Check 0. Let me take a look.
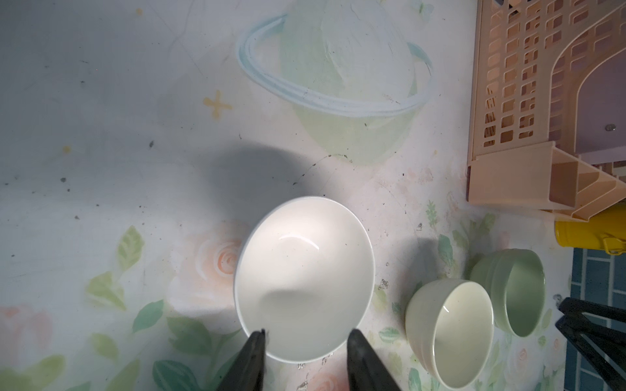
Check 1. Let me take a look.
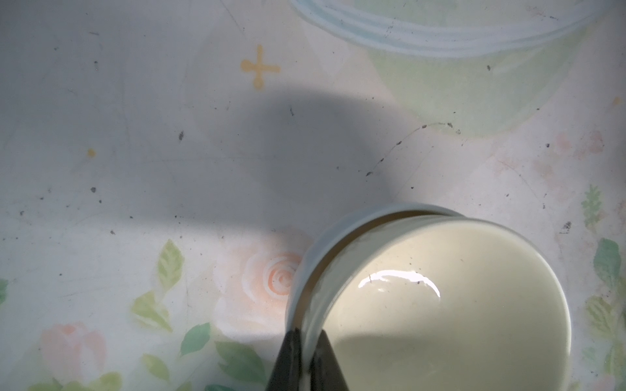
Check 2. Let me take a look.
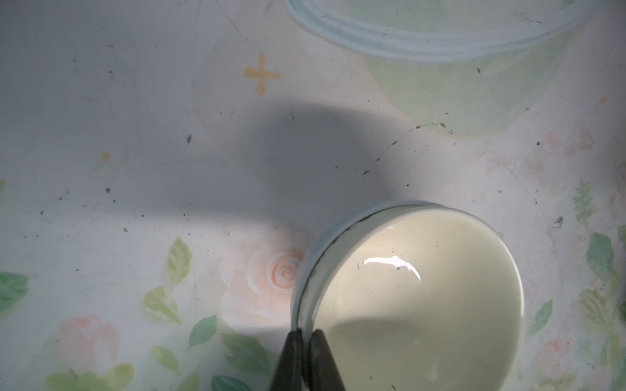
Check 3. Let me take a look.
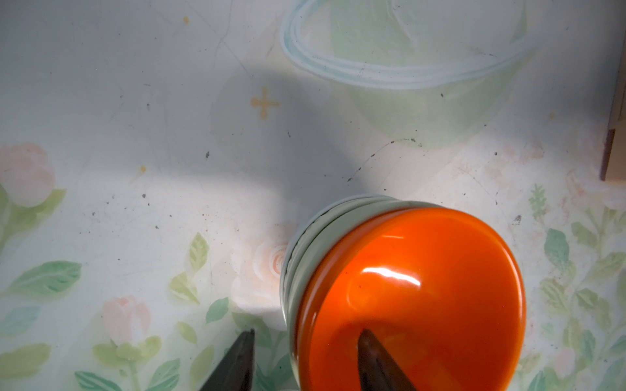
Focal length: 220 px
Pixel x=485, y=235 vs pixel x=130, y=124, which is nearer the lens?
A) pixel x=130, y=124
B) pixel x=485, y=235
B
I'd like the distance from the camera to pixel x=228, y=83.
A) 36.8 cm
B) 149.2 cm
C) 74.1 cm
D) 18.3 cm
D
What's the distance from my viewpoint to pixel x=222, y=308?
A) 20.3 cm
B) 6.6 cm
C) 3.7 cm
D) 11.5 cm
A
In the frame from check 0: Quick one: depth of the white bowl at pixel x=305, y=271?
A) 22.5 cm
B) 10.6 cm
A
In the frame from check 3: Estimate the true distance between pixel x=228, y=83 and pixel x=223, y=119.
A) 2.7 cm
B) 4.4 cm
A
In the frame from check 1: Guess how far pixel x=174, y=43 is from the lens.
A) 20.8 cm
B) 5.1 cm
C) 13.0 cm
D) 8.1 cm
C
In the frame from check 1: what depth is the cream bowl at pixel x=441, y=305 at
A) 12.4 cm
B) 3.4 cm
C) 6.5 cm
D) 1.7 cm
A
